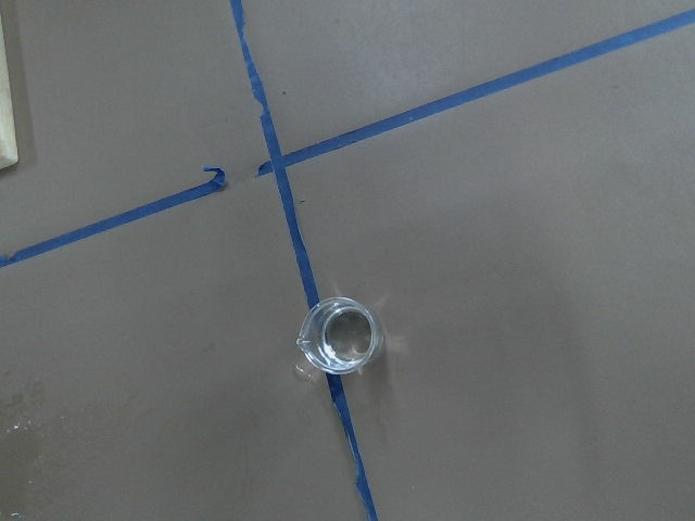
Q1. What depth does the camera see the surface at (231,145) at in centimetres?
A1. 42.5 cm

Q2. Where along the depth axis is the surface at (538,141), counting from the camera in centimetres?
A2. 37.6 cm

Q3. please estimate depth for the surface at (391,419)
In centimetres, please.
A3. 37.1 cm

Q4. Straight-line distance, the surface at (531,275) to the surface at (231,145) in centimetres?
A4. 26.2 cm

